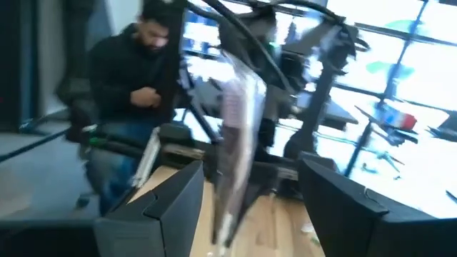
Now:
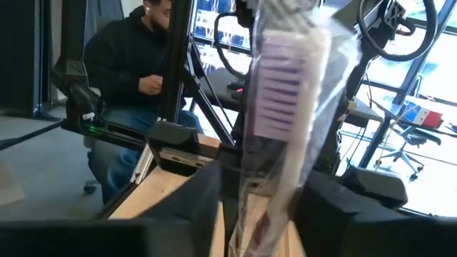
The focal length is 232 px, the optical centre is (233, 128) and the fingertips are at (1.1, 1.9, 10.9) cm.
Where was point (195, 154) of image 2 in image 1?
[192, 147]
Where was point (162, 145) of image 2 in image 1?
[167, 141]
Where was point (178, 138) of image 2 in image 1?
[180, 134]
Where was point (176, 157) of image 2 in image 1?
[178, 150]
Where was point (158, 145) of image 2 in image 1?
[163, 142]
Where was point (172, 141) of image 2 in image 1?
[175, 136]
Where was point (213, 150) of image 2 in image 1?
[205, 144]
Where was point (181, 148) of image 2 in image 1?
[181, 143]
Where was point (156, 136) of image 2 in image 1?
[162, 134]
